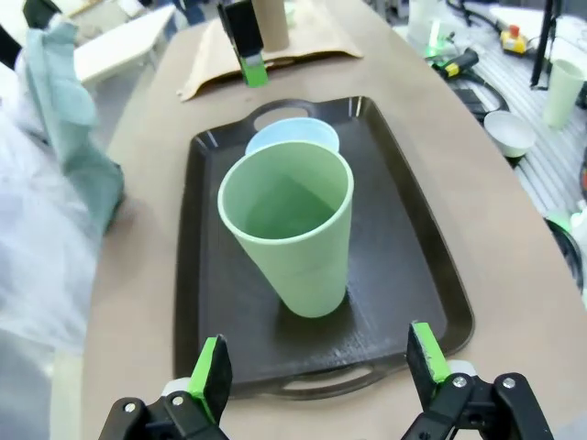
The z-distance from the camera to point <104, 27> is 319.3 cm.
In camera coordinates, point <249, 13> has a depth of 27.6 cm.
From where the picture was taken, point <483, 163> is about 40.3 cm away.
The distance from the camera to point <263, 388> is 27.6 cm.
